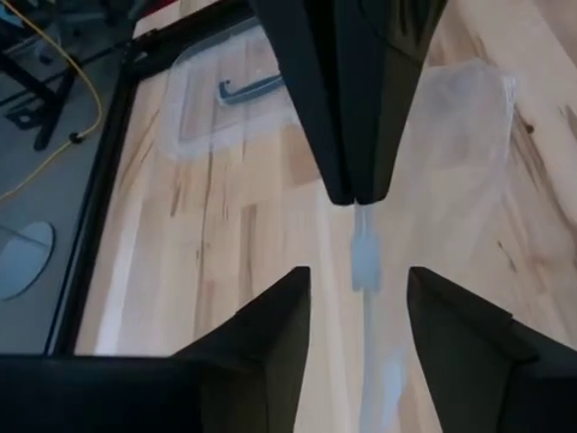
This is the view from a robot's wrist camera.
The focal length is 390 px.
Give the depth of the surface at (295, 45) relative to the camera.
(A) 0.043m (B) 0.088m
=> B
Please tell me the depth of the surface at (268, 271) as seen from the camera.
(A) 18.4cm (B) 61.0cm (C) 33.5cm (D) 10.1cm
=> C
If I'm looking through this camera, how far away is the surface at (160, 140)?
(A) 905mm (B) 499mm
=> B
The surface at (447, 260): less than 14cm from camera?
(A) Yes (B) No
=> B
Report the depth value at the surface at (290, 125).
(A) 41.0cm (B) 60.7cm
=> A
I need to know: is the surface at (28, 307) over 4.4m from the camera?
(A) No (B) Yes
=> A
